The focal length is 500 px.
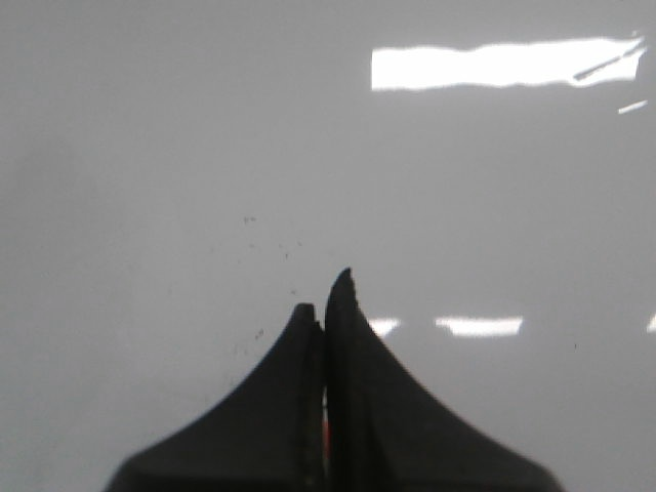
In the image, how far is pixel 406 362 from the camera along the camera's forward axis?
37.9cm

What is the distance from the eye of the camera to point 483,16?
466 millimetres

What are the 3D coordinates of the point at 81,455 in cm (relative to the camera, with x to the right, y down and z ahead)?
(-17.5, 16.5, 35.9)

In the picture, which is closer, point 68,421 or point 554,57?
point 68,421

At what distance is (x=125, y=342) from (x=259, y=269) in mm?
114

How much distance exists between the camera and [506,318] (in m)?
0.388

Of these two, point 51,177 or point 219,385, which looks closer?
point 219,385

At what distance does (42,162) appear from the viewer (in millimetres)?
419

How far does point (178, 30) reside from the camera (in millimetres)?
456

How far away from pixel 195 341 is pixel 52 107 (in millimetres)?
237

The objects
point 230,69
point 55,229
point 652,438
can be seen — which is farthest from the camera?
point 230,69

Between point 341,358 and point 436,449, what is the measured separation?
35mm

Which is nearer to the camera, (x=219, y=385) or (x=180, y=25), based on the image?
(x=219, y=385)

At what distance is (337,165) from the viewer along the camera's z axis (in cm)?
42.4

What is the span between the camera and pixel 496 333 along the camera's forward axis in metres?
0.385

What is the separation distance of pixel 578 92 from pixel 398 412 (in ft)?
1.480

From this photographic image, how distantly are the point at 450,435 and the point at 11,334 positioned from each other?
407 millimetres

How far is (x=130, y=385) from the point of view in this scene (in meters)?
0.373

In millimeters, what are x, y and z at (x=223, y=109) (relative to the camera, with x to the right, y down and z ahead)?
(-91, -99, 437)

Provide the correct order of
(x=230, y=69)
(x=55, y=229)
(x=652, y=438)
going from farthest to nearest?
1. (x=230, y=69)
2. (x=55, y=229)
3. (x=652, y=438)

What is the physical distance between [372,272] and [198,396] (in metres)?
0.160

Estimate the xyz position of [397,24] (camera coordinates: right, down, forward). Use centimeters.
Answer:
(6.3, -18.2, 46.3)

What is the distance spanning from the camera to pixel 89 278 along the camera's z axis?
1.295 feet
